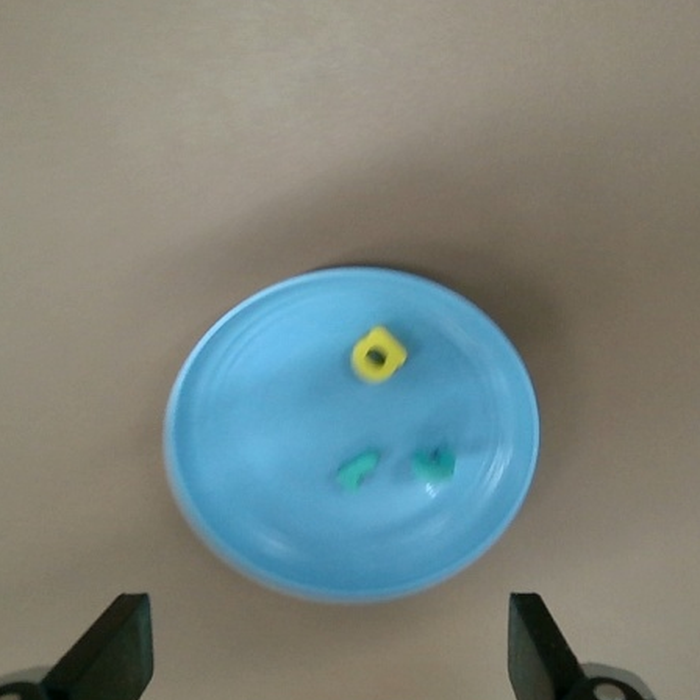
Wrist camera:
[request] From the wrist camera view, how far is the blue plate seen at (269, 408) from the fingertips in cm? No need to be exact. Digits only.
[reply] 18
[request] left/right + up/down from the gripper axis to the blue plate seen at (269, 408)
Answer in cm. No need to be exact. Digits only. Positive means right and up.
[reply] (-5, 3)
